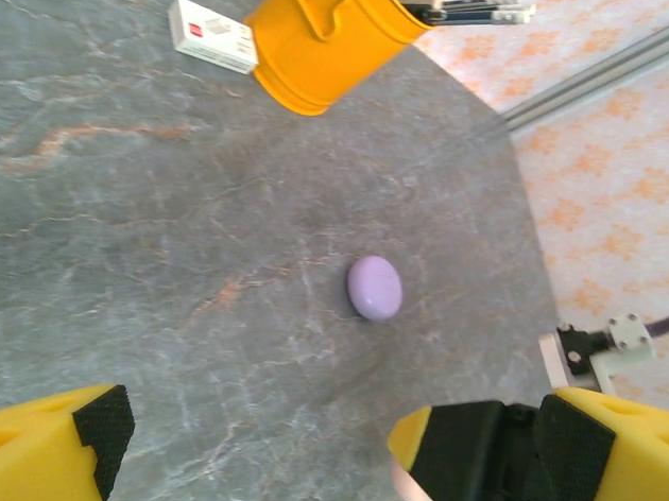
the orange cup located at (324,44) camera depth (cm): 27.2
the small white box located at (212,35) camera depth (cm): 26.9
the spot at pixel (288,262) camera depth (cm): 27.9
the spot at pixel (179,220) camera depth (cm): 23.1
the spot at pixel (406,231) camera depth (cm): 39.2
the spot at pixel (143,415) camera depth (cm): 19.0
